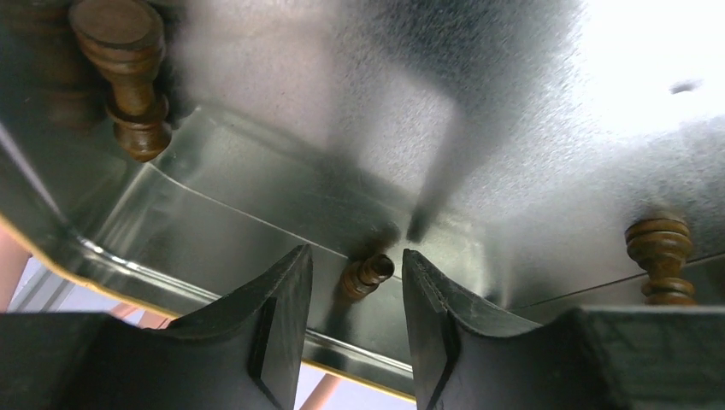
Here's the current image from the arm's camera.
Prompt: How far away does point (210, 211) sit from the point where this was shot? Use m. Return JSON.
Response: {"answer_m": 0.147}

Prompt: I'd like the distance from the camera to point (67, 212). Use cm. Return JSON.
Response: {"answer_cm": 10.6}

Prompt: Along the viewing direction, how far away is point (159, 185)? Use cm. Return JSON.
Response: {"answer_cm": 14.0}

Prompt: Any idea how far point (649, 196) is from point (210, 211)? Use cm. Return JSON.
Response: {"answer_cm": 14.7}

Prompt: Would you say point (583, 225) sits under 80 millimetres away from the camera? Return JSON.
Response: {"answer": false}

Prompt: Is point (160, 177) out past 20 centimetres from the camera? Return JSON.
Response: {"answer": false}

